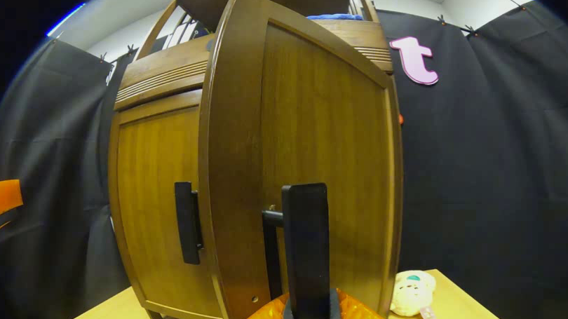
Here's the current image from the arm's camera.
Q1. What's the straight distance from pixel (182, 60) over to pixel (482, 182) (m)? Return JSON.
A1. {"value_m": 1.026}

Q2. Find the distance between pixel (254, 292) and the camera. Give it in m. Return JSON.
A2. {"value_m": 0.142}

Q3. Roughly how far is pixel (420, 145) from pixel (455, 106) in the actual scene (m)? Return JSON.
A3. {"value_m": 0.266}

Q4. Of pixel (182, 60) and pixel (420, 145), which sits deeper in the scene? Return JSON.
A4. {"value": "pixel (420, 145)"}

Q5. What's the camera's distance to pixel (455, 106) (m)? Return JSON.
A5. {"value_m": 0.669}

